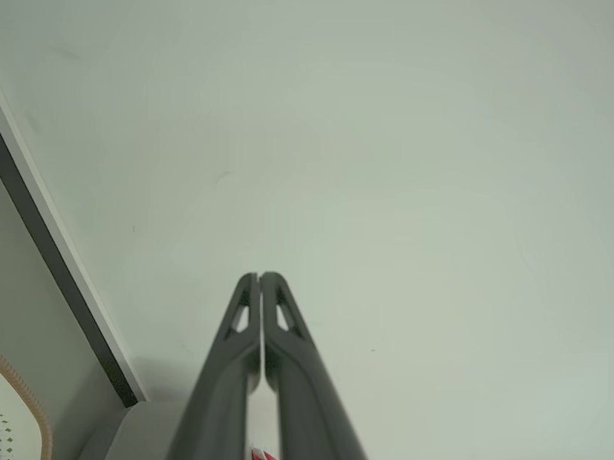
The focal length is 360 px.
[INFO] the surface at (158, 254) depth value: 0.63 m
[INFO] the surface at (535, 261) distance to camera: 0.67 m
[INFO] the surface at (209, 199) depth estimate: 0.59 m
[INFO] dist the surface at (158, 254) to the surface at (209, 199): 0.15 m
